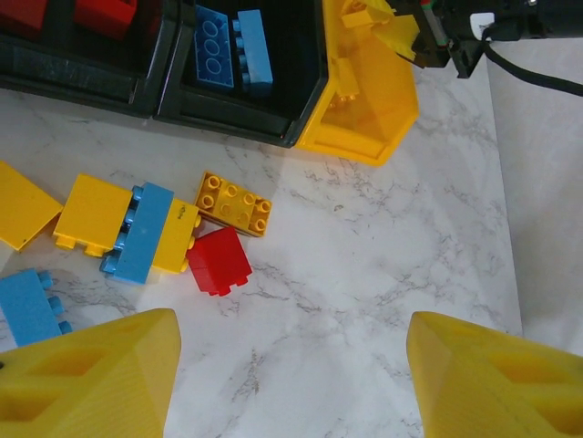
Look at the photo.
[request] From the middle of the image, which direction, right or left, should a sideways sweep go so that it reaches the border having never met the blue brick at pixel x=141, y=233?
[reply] right
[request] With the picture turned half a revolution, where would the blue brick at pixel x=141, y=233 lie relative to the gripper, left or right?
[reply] right
